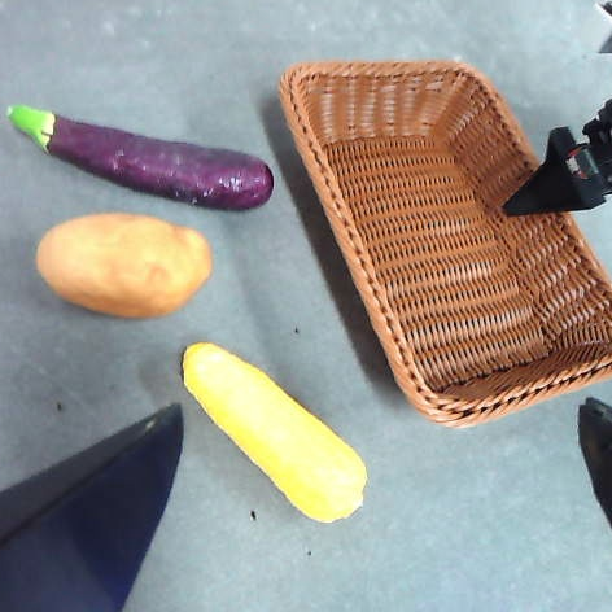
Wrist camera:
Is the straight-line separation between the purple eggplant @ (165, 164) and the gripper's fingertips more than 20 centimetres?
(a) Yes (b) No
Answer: a
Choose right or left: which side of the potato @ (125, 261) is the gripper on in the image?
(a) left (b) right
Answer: b
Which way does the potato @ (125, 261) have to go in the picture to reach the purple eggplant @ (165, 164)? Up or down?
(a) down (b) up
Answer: b
